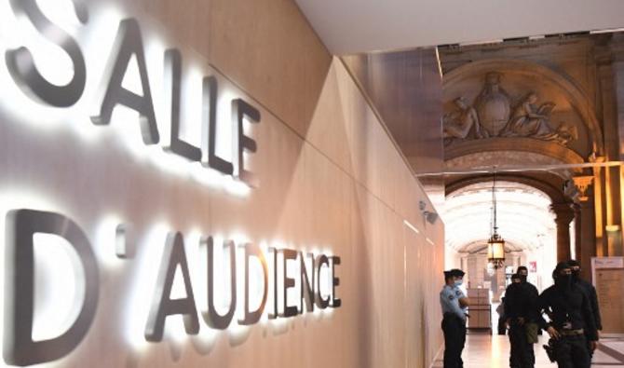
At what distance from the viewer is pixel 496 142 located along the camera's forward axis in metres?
22.8

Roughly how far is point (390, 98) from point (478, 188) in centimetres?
2311

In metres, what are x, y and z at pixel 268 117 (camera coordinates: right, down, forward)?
(-0.18, -0.28, 3.28)

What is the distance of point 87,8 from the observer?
1774mm

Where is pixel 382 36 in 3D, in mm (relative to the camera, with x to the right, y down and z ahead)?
(391, -819, 4348)

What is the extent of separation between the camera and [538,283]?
4219 centimetres

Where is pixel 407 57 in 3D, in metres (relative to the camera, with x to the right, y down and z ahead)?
(1.22, -1.62, 9.99)

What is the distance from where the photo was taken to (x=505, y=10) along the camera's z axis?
3.95m

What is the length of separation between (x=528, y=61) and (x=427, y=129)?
961 cm

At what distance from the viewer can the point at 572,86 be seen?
21312 millimetres

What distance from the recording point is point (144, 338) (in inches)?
79.5

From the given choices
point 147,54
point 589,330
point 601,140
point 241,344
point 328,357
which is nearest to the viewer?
point 147,54

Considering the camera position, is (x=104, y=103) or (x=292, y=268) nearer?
(x=104, y=103)

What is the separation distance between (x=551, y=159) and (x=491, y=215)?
17.8 m

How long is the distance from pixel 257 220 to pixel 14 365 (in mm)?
1579

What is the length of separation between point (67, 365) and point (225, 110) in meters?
1.22

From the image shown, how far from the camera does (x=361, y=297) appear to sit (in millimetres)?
5523

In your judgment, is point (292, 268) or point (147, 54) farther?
point (292, 268)

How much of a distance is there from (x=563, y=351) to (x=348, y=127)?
3437 mm

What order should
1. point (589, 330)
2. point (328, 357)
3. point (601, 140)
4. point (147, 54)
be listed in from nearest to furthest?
point (147, 54) → point (328, 357) → point (589, 330) → point (601, 140)

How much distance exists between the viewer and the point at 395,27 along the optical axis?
166 inches

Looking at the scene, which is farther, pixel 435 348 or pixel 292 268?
pixel 435 348

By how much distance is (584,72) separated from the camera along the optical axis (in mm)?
21203
